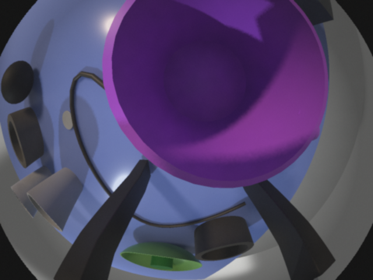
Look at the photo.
Which is nearer to the camera, would you say: the cylinder at pixel (161,262) or the mug at pixel (216,86)?
Answer: Closer: the mug
Are the camera and the spot at pixel (263,192) separated by more than 6 inches? True or false?
Answer: False
What's the distance from my viewpoint to the coin at pixel (67,120)?
Answer: The coin at pixel (67,120) sits about 4.1 inches away.
I want to know how far the mug at pixel (216,86) is from the spot at pixel (263,192).
Answer: Best guess: 3.6 inches.
